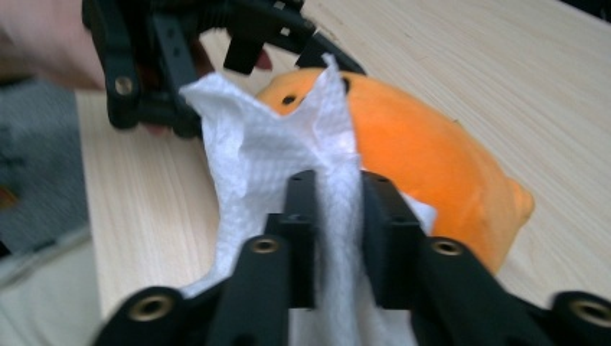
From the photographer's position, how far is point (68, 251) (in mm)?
252

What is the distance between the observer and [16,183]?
103.3 centimetres

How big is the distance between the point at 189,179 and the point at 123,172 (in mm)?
50

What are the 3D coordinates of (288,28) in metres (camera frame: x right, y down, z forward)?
(-0.008, -0.079, 0.168)

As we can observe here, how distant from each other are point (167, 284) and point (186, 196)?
0.060 meters

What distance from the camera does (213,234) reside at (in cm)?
19.8

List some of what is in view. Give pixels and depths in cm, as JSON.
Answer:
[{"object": "crumpled white wipe", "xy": [262, 157], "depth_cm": 10.6}, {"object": "orange plush", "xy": [433, 166], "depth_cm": 10.3}]

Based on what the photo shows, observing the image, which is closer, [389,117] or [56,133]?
[389,117]

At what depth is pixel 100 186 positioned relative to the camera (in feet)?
0.717

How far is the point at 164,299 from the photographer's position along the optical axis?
0.190 ft

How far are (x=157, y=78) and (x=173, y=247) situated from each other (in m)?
0.105

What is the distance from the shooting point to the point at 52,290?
0.236m

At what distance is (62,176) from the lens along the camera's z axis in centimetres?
106.3

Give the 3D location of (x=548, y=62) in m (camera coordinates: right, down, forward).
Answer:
(0.261, -0.119, 0.332)

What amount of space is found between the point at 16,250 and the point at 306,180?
1.177 m

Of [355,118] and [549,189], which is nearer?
[355,118]

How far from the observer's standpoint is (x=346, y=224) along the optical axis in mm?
89

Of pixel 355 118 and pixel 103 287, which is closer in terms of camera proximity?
pixel 355 118
